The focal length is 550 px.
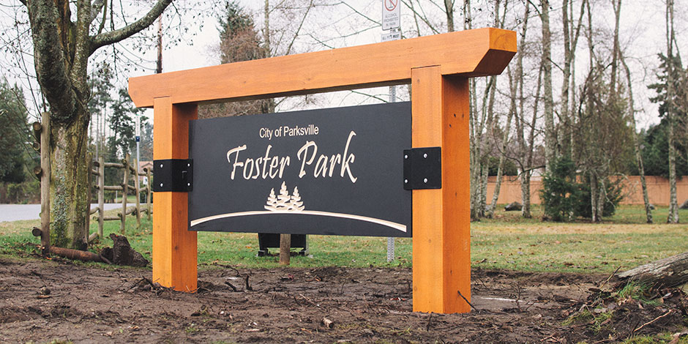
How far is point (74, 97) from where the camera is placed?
27.3 feet

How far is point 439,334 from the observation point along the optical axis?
135 inches

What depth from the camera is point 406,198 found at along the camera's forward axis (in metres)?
4.25

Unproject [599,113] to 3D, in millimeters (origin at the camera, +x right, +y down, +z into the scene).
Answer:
(10804, -2458, 23094)

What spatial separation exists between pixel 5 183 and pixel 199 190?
131 ft

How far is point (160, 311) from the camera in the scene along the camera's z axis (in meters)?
4.16

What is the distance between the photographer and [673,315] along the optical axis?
390 centimetres

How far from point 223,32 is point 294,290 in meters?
21.0

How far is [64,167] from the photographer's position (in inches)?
331

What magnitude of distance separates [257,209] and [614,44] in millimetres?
22563

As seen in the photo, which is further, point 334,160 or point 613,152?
point 613,152

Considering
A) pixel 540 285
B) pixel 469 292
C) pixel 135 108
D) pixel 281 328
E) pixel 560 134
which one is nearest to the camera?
pixel 281 328

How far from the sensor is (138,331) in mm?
3504

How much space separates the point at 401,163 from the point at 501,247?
8.08 m

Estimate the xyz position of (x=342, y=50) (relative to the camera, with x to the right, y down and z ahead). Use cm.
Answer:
(-2, -102, 460)

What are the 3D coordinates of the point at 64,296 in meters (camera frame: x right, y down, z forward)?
(-2.36, 1.05, 4.62)

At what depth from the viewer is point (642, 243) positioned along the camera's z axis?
11.9 m

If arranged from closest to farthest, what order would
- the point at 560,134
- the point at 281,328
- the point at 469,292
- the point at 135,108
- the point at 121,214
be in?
the point at 281,328
the point at 469,292
the point at 121,214
the point at 560,134
the point at 135,108

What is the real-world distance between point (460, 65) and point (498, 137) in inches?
1296

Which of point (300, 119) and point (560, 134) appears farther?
point (560, 134)

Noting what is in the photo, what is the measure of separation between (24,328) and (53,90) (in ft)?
17.3

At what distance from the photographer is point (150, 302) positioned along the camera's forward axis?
4.51m

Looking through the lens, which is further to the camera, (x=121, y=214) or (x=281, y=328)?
(x=121, y=214)
